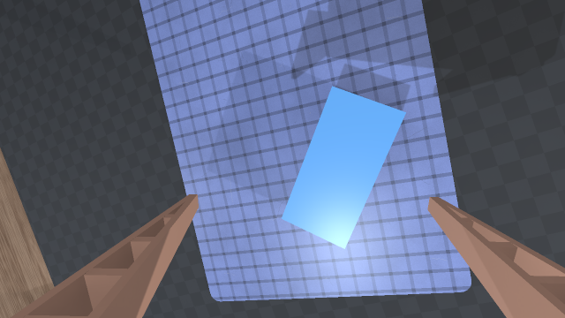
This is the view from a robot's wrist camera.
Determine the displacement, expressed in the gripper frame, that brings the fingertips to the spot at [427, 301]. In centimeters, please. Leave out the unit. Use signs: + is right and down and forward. +11, +14, +8
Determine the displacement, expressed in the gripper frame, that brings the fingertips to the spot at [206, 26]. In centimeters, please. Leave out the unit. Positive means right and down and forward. -9, -9, +18
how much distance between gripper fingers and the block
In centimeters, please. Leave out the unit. 9
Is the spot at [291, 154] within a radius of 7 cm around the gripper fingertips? nope
